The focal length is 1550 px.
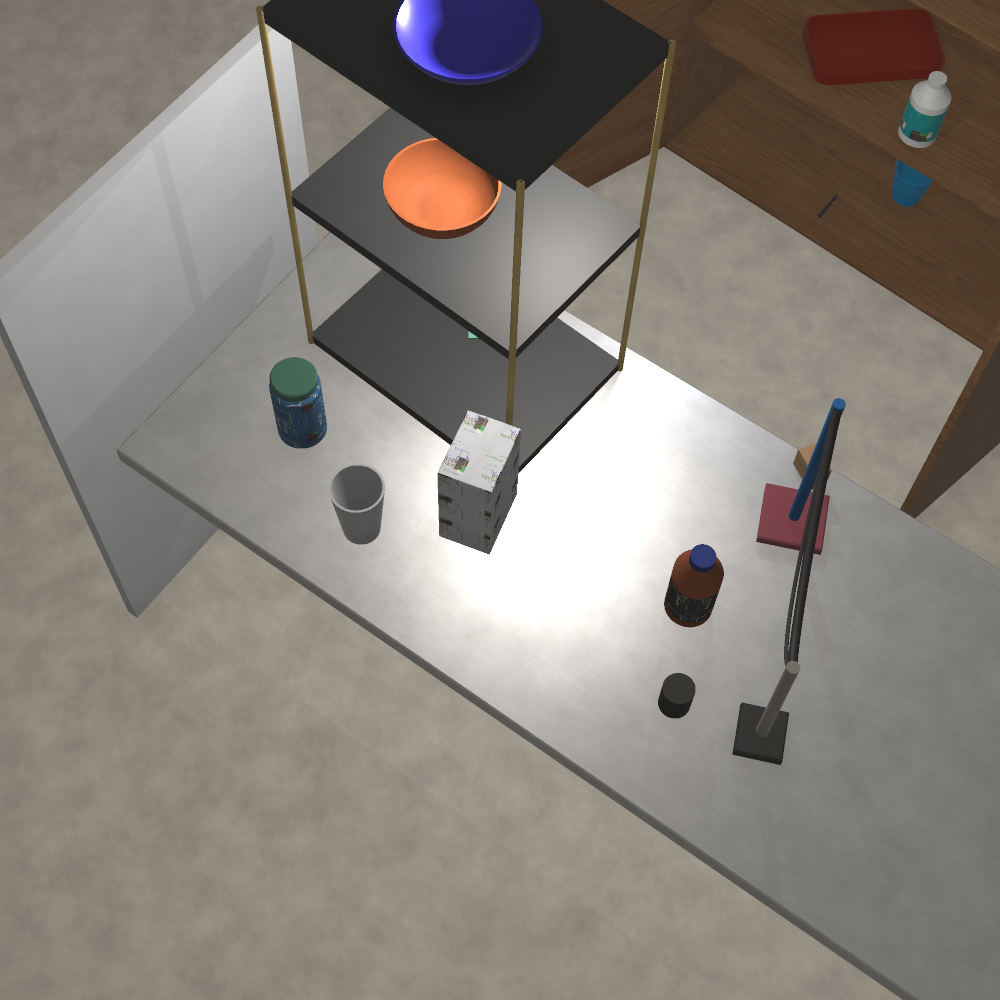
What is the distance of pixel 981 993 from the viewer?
1.681 meters

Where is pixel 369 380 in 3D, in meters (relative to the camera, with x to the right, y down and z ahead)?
(-0.170, -0.156, 2.024)

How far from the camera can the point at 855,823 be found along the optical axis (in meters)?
1.768

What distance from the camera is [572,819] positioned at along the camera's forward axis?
245.1 cm

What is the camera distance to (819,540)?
1922mm

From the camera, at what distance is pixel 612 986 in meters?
2.331

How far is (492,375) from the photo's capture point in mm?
2025

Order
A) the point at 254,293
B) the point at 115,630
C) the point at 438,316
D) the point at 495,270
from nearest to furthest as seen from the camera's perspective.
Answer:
the point at 495,270, the point at 438,316, the point at 254,293, the point at 115,630

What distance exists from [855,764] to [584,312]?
131.6 centimetres

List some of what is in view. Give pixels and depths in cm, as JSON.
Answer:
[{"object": "jar", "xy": [298, 402], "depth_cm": 189.0}, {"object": "cup", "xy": [358, 495], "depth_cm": 191.0}]

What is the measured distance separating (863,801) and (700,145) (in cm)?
169.0

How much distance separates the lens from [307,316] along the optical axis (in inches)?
79.02

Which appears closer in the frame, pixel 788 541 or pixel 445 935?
pixel 788 541

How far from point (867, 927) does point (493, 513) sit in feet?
2.059

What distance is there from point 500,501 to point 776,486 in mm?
362

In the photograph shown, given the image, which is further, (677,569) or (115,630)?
(115,630)

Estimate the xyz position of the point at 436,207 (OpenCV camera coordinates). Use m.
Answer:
(-0.073, -0.337, 1.788)

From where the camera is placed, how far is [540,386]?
201.8cm
